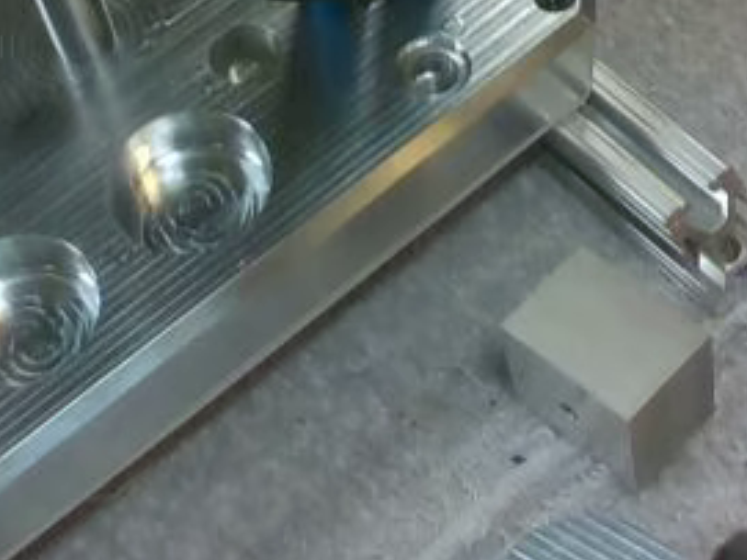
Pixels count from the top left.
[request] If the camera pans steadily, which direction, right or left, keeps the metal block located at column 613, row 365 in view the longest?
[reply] right
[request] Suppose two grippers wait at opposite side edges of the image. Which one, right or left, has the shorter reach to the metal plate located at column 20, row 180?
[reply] left
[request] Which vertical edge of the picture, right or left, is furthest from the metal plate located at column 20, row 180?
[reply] right
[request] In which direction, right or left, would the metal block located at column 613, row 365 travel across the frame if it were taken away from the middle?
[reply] right
